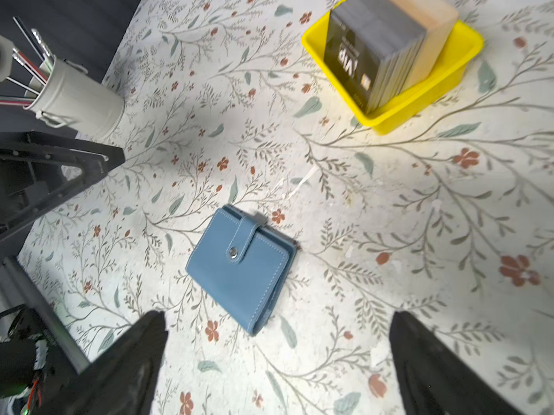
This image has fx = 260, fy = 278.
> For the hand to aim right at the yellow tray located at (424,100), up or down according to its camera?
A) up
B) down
A) up
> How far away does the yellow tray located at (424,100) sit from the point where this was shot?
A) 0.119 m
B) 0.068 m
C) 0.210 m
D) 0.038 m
C) 0.210 m
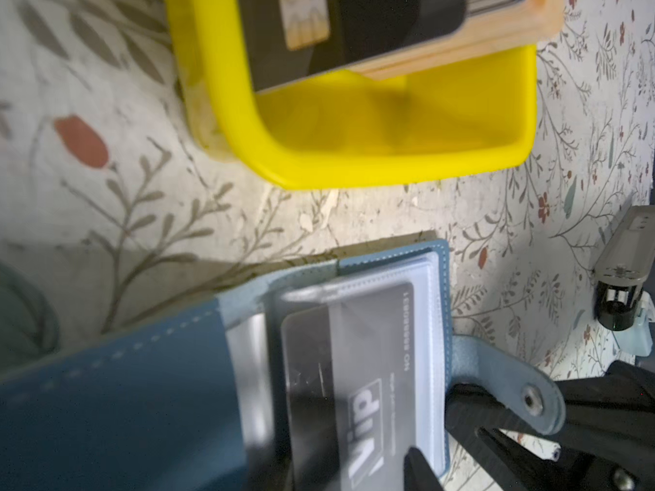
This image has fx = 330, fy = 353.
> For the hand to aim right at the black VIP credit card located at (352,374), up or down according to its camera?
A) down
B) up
B) up
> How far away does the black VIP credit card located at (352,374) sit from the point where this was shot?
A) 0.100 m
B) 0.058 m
A) 0.100 m
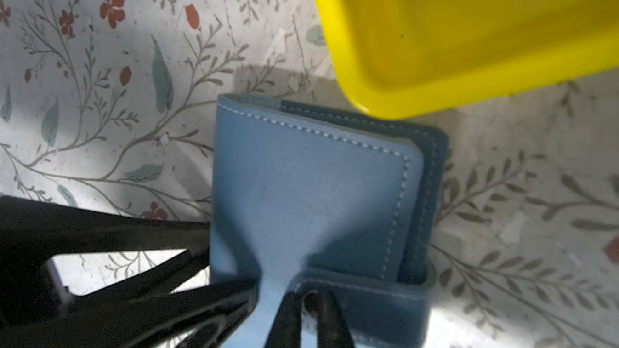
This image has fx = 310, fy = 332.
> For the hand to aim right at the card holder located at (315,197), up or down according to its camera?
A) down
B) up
B) up
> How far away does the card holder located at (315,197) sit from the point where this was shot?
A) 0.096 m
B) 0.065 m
A) 0.096 m
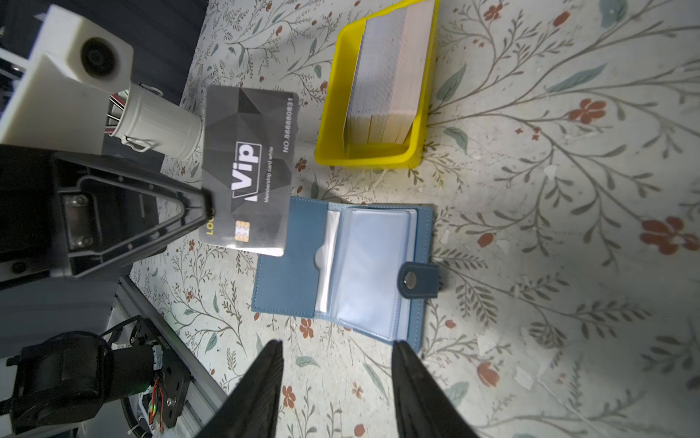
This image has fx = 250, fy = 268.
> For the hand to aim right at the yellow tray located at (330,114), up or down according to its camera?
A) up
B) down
A) up
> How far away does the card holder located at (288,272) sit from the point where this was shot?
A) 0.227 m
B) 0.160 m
A) 0.227 m
